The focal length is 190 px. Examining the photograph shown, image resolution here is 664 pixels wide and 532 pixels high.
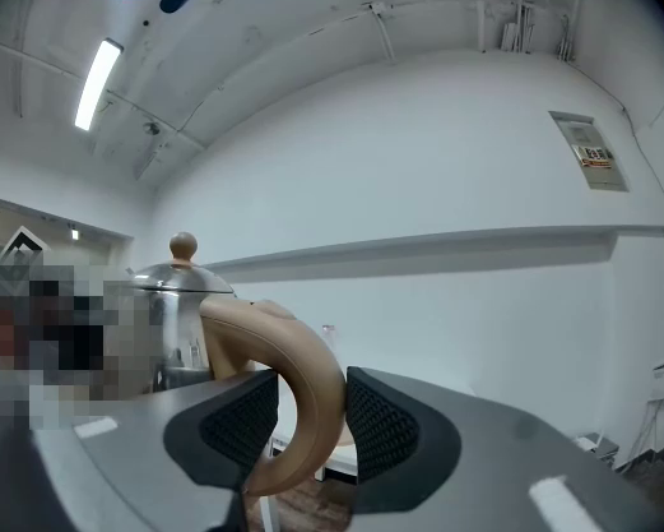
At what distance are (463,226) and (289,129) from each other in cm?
144.3

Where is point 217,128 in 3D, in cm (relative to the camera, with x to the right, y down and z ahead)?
(-132.2, -166.3, 179.8)

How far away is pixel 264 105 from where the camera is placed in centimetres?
163.0

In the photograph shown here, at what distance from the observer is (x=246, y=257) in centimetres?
124.4

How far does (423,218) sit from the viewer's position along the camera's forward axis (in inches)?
33.38

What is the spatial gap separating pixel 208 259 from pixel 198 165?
1.547 metres

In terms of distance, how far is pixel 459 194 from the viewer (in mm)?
803

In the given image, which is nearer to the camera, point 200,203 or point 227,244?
point 227,244

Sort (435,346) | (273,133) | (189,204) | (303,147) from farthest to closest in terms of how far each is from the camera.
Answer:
1. (189,204)
2. (273,133)
3. (303,147)
4. (435,346)

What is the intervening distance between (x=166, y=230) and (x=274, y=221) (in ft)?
6.624

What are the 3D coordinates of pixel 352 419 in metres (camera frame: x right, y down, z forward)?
(0.012, 0.077, 0.081)

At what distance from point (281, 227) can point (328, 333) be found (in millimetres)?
708

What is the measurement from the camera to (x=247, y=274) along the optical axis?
1.429m

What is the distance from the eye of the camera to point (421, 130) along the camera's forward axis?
0.945 metres

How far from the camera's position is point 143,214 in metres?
2.427

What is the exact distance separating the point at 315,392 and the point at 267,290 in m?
1.325

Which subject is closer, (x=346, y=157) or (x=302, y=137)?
(x=346, y=157)

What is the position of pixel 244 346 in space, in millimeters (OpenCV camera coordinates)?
(-43, 40, 85)

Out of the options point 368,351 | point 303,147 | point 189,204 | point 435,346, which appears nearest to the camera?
point 435,346

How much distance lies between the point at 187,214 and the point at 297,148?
1.489 metres

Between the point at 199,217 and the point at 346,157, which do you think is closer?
the point at 346,157

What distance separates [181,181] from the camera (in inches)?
85.11

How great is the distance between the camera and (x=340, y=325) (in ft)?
3.485
